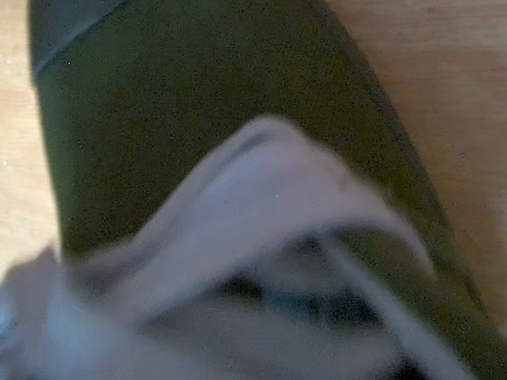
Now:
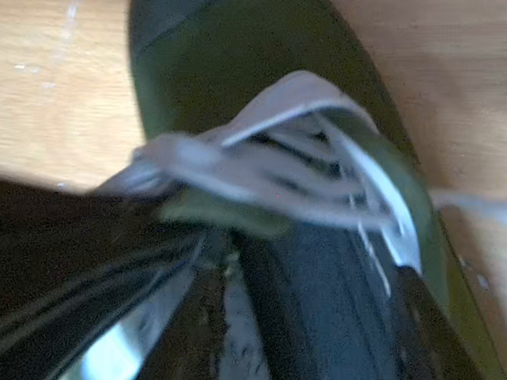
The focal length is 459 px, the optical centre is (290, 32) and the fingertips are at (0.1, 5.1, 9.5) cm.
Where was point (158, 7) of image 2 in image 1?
[61, 6]
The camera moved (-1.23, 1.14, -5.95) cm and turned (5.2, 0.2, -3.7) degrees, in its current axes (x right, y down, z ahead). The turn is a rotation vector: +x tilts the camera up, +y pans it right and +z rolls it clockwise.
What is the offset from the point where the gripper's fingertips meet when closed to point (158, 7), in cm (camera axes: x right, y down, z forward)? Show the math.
Same point in image 1: (61, 6)
Lens distortion: small
With the camera's turn undone = (61, 6) rotated by (-5.2, -0.2, 3.7) degrees = (60, 33)
Disparity in x = 60 - 158 = -98 px
Pixels from centre = 60 - 290 = -230 px
Depth = (focal length · move right - pixels from centre · move ahead) / disparity = (459 · (-1.23) - (-230) · (-5.95)) / (-98) = (-564.57 - 1368.5) / (-98) = -1933.07 / (-98) = 19.7 cm
Right of the camera = (x - centre x) · depth / focal length = (158 - 290) · 19.7 / 459 = -5.7 cm
Down from the camera = (y - centre y) · depth / focal length = (7 - 32) · 19.7 / 459 = -1.1 cm
From the fingertips = (right, down, depth) - fingertips = (-5.7, -1.1, 19.7) - (0.1, 5.1, 9.5) = (-5.8, -6.2, 10.2) cm
If I closed now, would that point be between the fingertips? no
